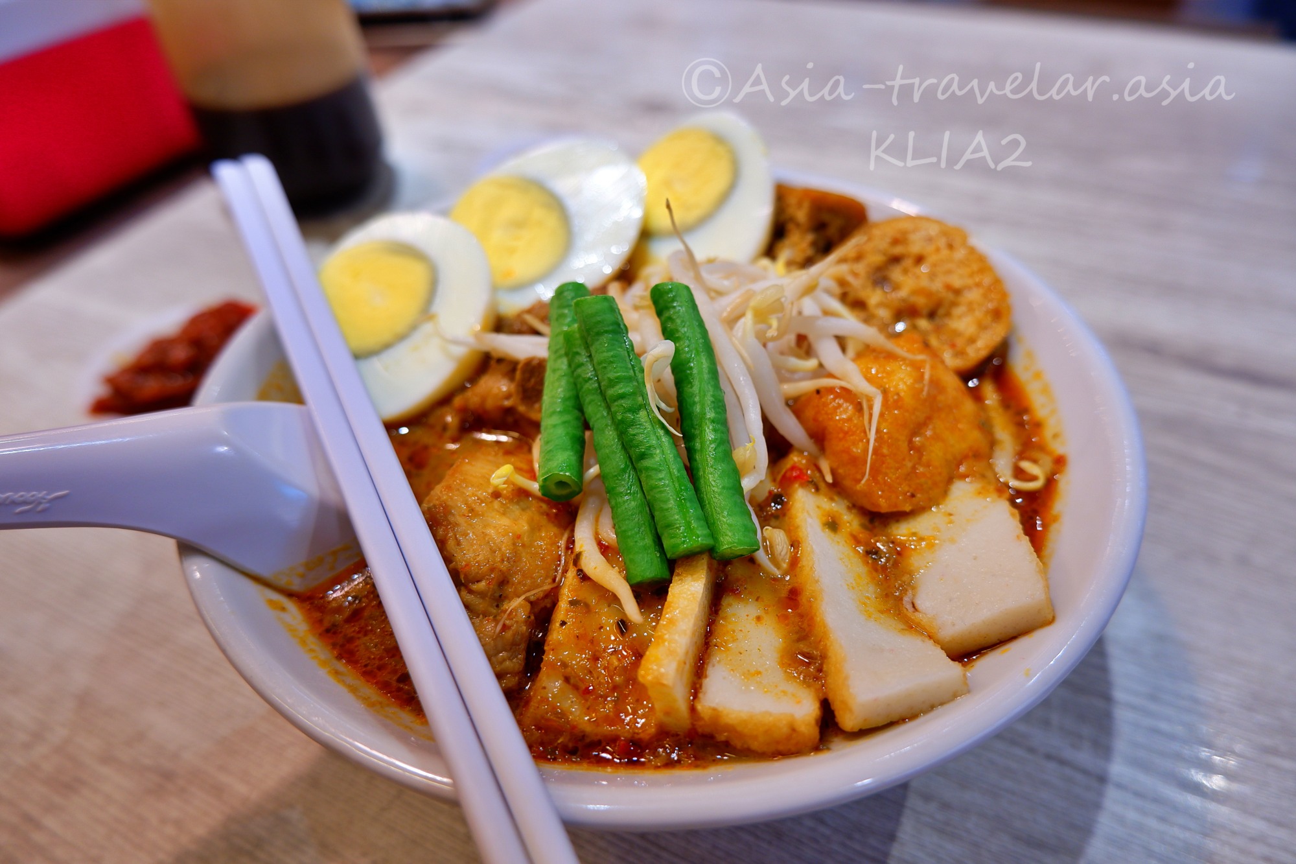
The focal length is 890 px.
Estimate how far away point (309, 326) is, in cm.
18.8
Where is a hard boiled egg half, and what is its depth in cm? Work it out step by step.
Position in the image: (409, 306)
Edge pixels: (404, 213), (415, 413)
Size in the image = √((415 − 404)² + (413 − 213)²) = 200 px
Physical size ≈ 4.9 cm
Depth = focal length × physical size / size in the image = 890 × 4.9 / 200 = 21.8 cm
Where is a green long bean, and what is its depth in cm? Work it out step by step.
Position in the image: (704, 422)
Edge pixels: (670, 282), (737, 557)
Size in the image = √((737 − 670)² + (557 − 282)²) = 283 px
Physical size ≈ 5.2 cm
Depth = focal length × physical size / size in the image = 890 × 5.2 / 283 = 16.4 cm
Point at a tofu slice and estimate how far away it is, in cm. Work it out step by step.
Position in the image: (860, 623)
Edge pixels: (793, 488), (910, 716)
Size in the image = √((910 − 793)² + (716 − 488)²) = 256 px
Physical size ≈ 4.2 cm
Depth = focal length × physical size / size in the image = 890 × 4.2 / 256 = 14.6 cm
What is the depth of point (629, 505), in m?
0.156
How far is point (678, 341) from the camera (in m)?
0.171
